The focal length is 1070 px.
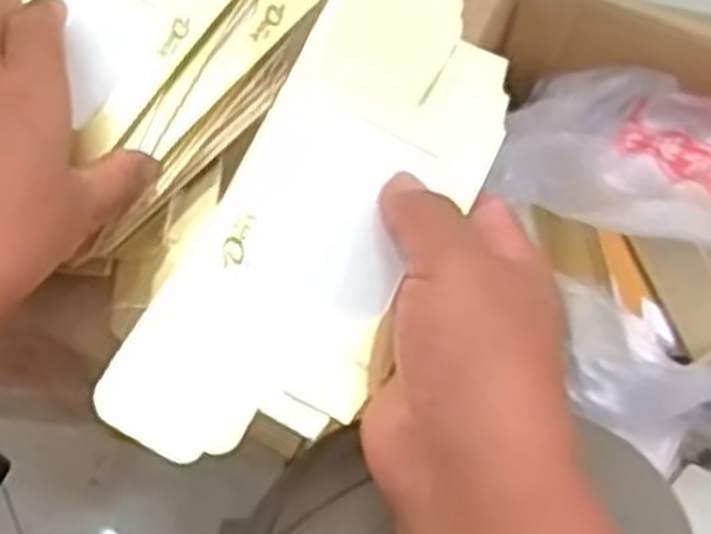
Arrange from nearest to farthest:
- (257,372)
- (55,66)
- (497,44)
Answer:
(257,372), (55,66), (497,44)

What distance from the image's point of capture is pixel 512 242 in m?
0.374

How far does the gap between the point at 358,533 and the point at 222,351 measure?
0.257 ft

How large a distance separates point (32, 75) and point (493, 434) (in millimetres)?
228

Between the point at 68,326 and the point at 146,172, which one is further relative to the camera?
the point at 68,326

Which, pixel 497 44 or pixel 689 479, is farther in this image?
pixel 689 479

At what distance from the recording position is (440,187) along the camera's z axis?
1.324 ft

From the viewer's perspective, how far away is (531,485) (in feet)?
0.974

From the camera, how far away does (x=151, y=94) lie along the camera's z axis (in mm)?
476

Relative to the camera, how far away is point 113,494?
0.791 m

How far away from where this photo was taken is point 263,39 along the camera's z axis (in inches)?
19.63

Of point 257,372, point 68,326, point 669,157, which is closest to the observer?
point 257,372

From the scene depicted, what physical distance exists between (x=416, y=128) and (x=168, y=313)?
0.116 m

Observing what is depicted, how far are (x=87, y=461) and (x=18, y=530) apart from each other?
0.070 meters

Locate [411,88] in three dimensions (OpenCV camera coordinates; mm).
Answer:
(21, -68, 411)

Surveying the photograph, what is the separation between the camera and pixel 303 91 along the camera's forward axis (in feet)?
1.347

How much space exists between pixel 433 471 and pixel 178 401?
0.330 feet

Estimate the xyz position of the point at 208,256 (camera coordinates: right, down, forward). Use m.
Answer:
(-0.053, -0.004, 0.385)

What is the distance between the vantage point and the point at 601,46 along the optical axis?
683 mm

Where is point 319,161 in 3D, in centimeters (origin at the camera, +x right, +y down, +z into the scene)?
(-1.4, -3.9, 39.9)

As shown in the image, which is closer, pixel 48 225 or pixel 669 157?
pixel 48 225

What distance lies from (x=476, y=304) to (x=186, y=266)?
0.114 metres

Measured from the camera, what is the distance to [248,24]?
496 mm
